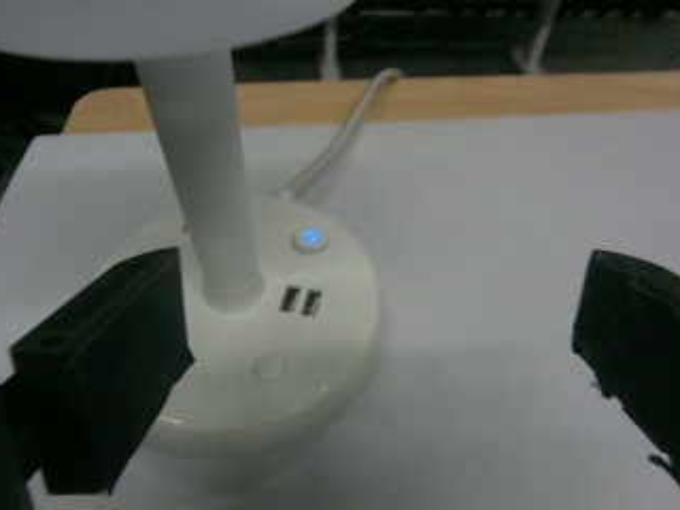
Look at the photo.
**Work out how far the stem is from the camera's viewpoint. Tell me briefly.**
Looks like 13.4 cm.

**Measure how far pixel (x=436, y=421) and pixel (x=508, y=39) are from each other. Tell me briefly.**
Around 197.5 cm, point to point.

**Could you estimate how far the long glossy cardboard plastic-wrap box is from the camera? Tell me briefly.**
I don't see the long glossy cardboard plastic-wrap box anywhere in the frame.

